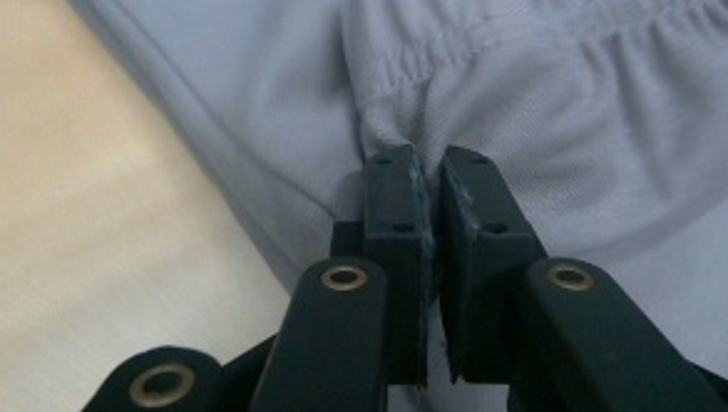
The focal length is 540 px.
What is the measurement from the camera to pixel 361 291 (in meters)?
0.069

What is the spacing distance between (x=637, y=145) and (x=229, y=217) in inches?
3.69

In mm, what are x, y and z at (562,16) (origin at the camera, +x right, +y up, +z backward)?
(46, 44, -120)

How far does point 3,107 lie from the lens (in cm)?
15.2

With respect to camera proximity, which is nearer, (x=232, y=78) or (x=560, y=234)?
(x=560, y=234)

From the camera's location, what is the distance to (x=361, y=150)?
116mm

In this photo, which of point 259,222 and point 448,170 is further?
point 259,222

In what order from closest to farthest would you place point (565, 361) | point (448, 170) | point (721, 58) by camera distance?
1. point (565, 361)
2. point (448, 170)
3. point (721, 58)

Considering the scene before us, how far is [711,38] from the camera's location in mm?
116

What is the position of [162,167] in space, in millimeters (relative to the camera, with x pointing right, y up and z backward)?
(-53, 10, -142)

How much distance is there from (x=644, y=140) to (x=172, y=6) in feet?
0.396

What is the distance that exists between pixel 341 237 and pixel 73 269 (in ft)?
0.261

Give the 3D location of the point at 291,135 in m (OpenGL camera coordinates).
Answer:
(-0.016, 0.015, -0.117)

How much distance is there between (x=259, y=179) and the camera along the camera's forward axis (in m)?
0.117

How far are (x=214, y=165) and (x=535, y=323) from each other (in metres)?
0.090

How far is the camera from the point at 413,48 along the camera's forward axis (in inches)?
4.48

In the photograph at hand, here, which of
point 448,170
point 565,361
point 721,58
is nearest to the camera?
point 565,361

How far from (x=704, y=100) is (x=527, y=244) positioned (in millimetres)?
71

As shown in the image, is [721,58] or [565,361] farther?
[721,58]

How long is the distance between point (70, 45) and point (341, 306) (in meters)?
0.140

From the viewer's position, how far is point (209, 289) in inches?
5.03

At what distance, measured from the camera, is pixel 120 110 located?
150mm

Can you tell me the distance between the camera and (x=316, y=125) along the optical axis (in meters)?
0.119
